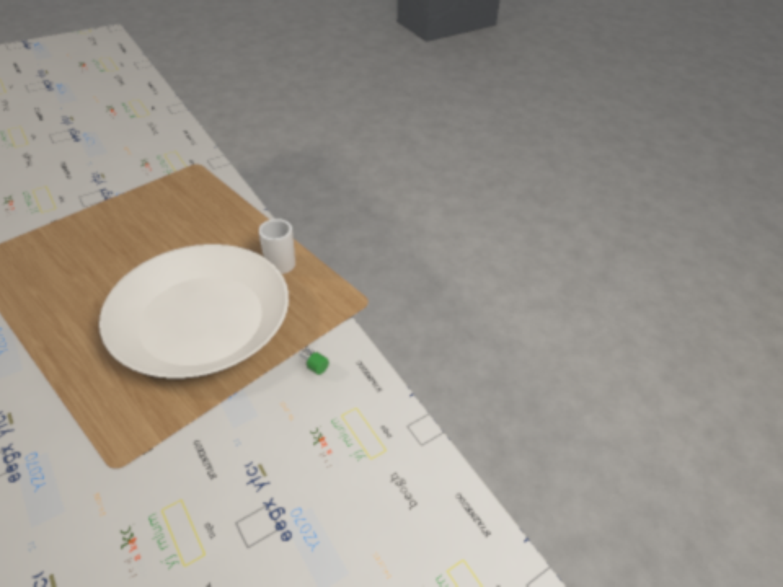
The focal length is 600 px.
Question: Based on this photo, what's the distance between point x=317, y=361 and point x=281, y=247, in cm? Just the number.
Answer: 22.1

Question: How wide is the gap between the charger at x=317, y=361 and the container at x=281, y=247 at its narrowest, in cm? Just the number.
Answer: 18.5

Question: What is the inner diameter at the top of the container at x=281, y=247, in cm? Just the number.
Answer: 4.5

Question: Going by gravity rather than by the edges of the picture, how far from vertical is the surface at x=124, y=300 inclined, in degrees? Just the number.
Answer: 52

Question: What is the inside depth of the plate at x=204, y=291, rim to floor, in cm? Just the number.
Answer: 3.2

